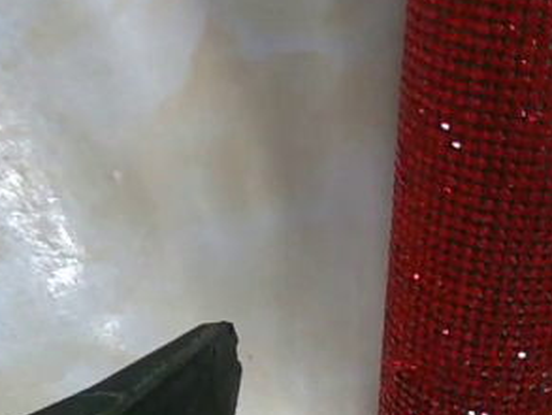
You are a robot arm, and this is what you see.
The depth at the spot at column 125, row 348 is 7.0 in.
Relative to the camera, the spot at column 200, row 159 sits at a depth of 6.4 in.
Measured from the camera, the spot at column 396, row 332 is 5.7 in away.
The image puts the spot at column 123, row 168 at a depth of 6.4 in.
